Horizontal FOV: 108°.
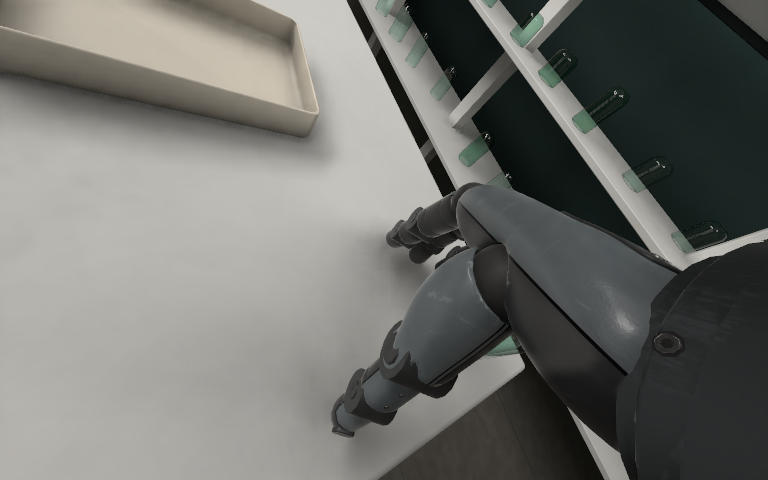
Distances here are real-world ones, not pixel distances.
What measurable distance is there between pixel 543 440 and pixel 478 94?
165.6 centimetres

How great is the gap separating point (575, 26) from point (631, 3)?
0.977ft

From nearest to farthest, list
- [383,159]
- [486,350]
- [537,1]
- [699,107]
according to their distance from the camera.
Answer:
[486,350], [383,159], [699,107], [537,1]

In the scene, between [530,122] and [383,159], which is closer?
[383,159]

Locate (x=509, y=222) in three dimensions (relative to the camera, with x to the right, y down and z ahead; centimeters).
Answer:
(3.9, -0.5, 8.7)

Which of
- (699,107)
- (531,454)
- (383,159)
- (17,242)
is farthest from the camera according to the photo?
(699,107)

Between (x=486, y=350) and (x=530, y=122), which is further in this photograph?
(x=530, y=122)

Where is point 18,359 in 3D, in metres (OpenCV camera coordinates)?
(-0.138, 0.045, 0.106)

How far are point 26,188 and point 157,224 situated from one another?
0.168 ft

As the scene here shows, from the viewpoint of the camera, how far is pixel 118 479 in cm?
10.5

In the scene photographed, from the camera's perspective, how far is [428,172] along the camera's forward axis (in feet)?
1.048

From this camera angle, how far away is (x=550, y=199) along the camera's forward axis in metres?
2.153

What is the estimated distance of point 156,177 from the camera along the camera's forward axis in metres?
0.163

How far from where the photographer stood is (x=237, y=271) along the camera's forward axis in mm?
162

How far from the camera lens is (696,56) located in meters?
1.524

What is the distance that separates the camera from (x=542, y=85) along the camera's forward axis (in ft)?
3.177

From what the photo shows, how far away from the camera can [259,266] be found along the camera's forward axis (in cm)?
17.0

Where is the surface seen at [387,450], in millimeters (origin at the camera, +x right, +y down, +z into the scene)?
(2, 119, 159)

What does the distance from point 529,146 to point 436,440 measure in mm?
2150

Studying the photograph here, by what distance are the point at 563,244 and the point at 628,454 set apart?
41 millimetres

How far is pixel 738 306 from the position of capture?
0.121 ft

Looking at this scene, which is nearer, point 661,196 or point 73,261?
point 73,261

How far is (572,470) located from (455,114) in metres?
1.808
